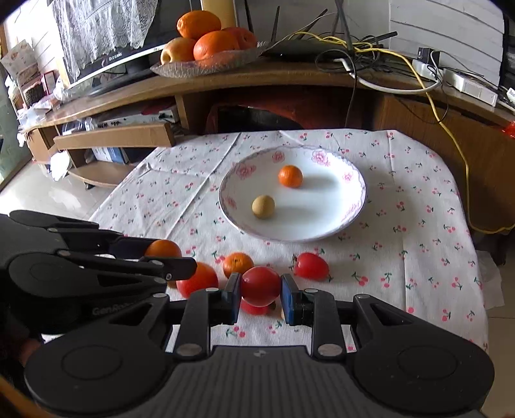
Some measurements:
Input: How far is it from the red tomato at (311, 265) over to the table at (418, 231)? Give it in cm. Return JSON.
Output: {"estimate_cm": 15.4}
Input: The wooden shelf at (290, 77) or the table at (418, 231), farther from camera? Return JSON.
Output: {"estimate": "wooden shelf"}
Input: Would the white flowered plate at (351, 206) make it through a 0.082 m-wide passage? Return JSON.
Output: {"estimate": false}
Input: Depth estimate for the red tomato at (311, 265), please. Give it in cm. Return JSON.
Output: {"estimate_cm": 22.9}
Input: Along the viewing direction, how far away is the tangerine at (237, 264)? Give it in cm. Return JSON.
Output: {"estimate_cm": 23.6}
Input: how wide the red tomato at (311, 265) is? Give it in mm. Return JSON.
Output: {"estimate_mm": 35}
